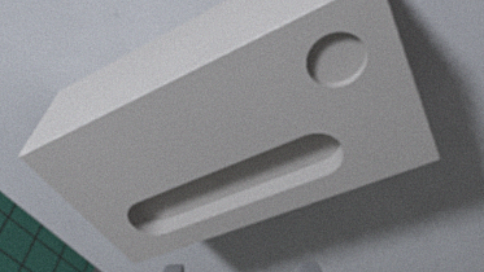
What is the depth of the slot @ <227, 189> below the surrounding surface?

0.4 in

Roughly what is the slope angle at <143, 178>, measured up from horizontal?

0 deg

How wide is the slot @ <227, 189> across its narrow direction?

0.9 in

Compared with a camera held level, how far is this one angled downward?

54 deg

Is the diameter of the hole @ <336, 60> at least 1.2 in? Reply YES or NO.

NO

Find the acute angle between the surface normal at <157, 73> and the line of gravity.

90 deg

